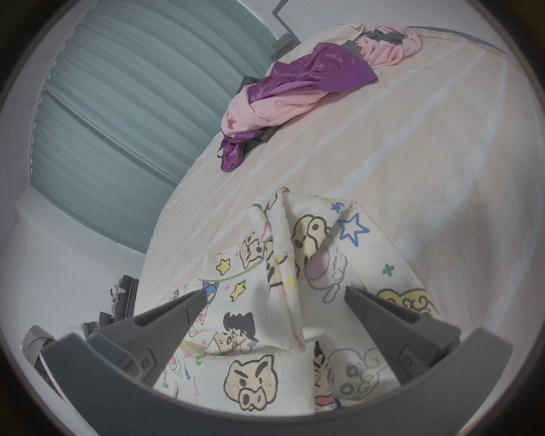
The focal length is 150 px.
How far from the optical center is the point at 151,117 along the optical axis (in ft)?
3.11

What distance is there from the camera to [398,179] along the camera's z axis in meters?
0.10

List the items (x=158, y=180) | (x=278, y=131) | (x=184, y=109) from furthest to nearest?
(x=158, y=180) → (x=184, y=109) → (x=278, y=131)

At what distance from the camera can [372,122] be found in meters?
0.14

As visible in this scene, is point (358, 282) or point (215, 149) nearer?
point (358, 282)

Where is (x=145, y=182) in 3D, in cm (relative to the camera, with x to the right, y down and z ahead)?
(-142.0, -40.2, 130.5)

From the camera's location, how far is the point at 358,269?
0.09 metres

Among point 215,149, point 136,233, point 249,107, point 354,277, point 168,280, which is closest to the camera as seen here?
point 354,277

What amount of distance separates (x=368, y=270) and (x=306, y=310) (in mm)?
55

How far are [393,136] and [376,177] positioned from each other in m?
0.06

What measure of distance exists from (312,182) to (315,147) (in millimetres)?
62

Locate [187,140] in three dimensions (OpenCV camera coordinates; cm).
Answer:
(-83.1, -77.1, 122.0)

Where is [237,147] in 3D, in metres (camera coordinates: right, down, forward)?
(-0.077, -0.160, 0.305)

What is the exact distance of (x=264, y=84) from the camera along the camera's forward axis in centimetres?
23.3

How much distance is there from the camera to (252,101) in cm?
24.9

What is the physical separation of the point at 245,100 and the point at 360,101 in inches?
8.65

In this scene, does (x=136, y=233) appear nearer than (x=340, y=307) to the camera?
No

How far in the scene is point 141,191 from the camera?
134.0 cm

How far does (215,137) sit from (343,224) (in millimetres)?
1155

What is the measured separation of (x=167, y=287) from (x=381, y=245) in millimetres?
447

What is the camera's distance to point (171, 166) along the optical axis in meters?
1.32

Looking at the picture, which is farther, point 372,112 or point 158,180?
point 158,180

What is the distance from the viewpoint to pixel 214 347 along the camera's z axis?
0.13 m
